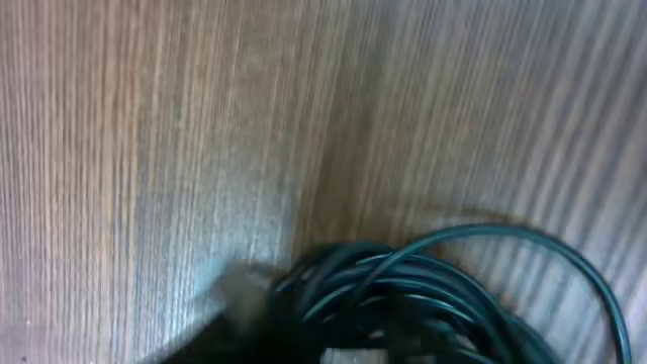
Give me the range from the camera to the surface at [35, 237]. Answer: From the lens, the surface at [35, 237] is about 131mm away.
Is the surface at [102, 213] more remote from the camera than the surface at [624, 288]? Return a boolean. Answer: true
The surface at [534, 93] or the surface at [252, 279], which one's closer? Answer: Weighing the surface at [252, 279] against the surface at [534, 93] for camera distance, the nearer is the surface at [534, 93].
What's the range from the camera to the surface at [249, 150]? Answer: The range from the camera to the surface at [249, 150] is 109mm.
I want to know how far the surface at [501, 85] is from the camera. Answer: The surface at [501, 85] is at a depth of 94mm.
